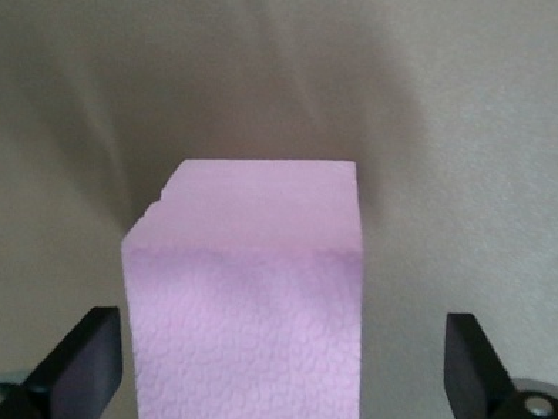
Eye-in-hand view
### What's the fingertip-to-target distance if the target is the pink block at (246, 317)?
38 millimeters

